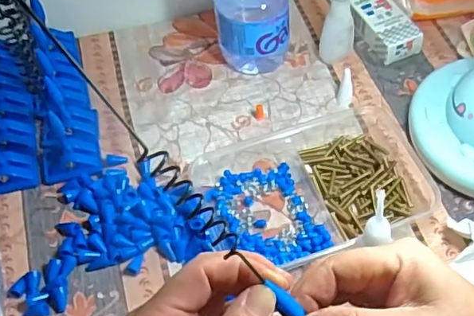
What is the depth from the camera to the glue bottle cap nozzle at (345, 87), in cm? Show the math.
Edges: (349, 67), (341, 107)
Real size across the line of sight ≈ 3.5 cm
Size in pixels = √((349 − 341)² + (107 − 67)²) = 41 px
Focal length ≈ 540 px
Distance from the camera = focal length × real size / size in pixels = 540 × 3.5 / 41 = 46.1 cm
